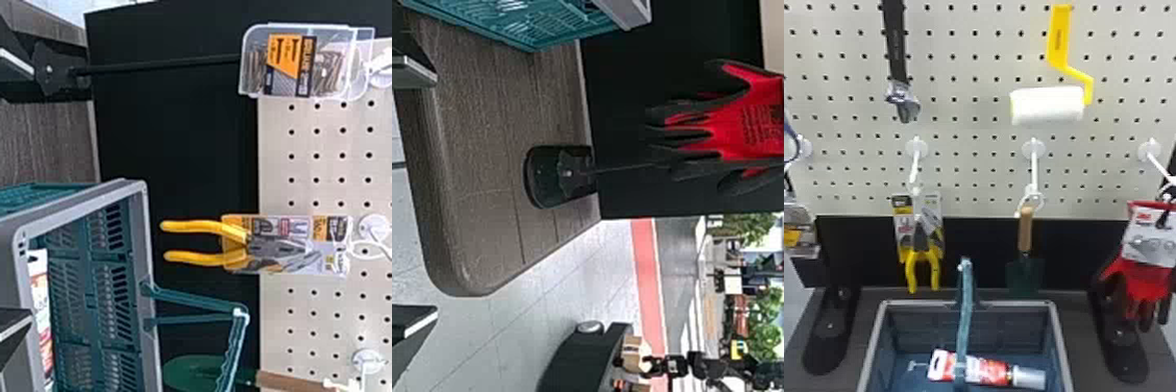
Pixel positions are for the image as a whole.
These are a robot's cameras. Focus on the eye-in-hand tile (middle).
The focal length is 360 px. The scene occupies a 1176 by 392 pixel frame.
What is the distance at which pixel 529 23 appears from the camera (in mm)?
360

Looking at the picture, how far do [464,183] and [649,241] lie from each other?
3009 millimetres

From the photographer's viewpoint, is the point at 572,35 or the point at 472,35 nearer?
the point at 472,35

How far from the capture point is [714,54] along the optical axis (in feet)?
1.54

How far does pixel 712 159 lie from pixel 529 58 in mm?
256

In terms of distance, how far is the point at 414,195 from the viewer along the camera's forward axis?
0.31 meters

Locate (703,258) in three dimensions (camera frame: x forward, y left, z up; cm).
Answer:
(468.6, -153.8, -83.8)

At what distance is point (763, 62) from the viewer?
0.43 meters

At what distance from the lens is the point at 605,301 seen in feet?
8.39

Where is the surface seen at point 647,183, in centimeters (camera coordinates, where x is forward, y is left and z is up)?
(55.4, -9.4, 1.9)

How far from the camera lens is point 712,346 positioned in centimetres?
463.5

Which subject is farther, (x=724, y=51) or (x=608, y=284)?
(x=608, y=284)

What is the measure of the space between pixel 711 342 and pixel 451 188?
5031 mm

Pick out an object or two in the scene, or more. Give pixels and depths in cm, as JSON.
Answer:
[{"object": "red gloves", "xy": [737, 123], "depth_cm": 35.0}, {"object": "brown table", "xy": [484, 164], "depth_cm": 35.3}]

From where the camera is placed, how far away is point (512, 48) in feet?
1.34

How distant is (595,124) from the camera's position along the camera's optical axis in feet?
1.84

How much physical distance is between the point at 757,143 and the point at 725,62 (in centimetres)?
9.0

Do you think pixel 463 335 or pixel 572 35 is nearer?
pixel 572 35
